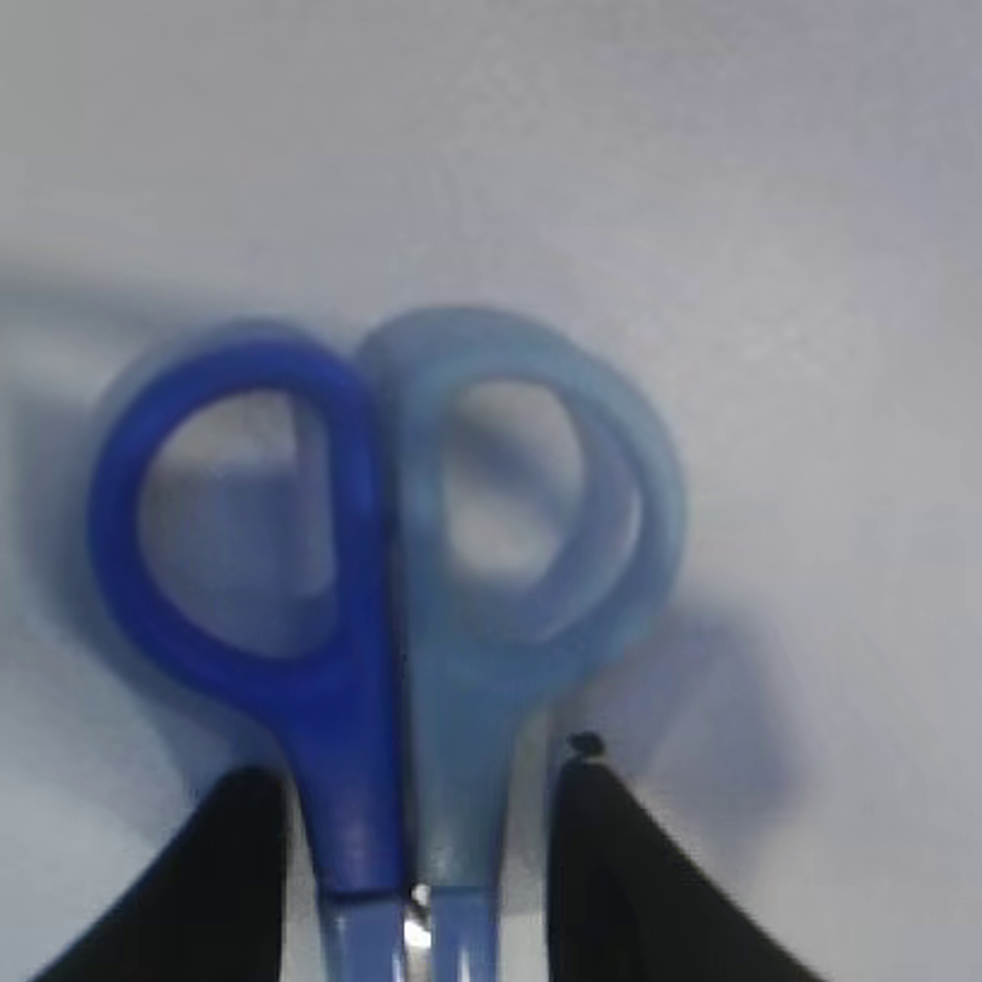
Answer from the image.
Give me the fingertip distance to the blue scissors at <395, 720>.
Measured from the fingertips, the blue scissors at <395, 720> is 1.7 cm away.
